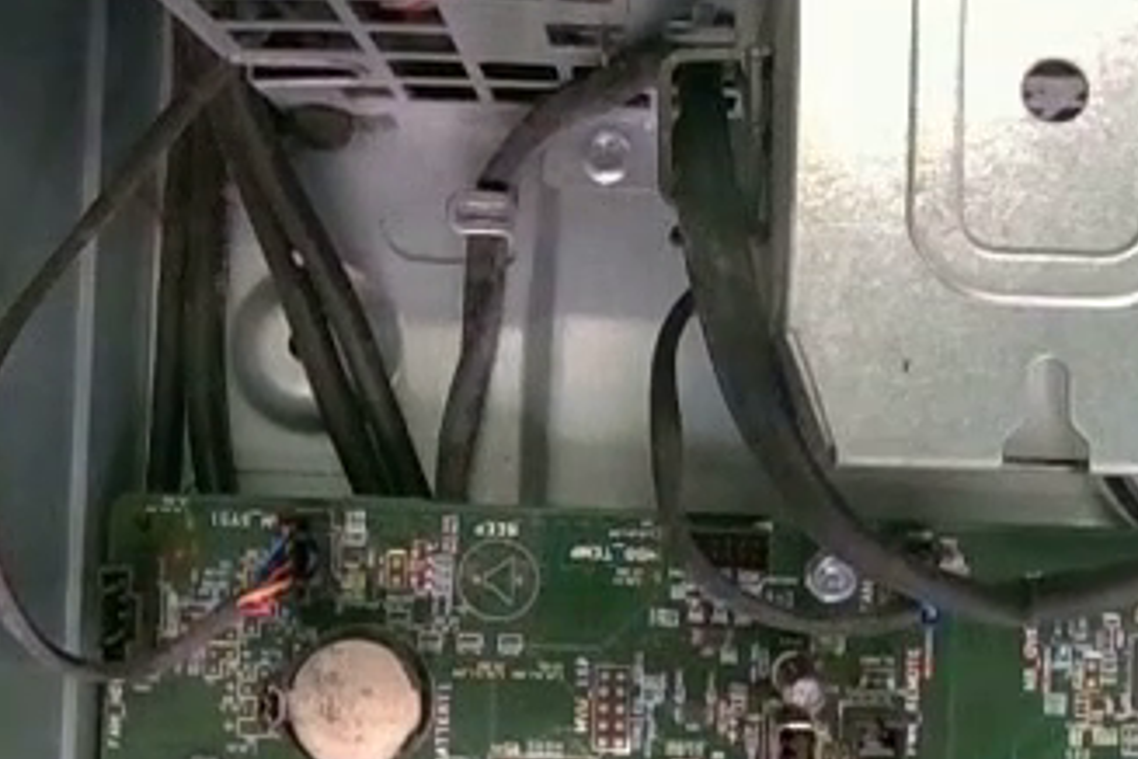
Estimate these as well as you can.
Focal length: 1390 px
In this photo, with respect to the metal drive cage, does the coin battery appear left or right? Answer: Left
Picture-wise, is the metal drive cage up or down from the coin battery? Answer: Up
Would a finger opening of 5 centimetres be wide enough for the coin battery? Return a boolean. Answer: True
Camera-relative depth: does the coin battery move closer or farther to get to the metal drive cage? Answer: Closer
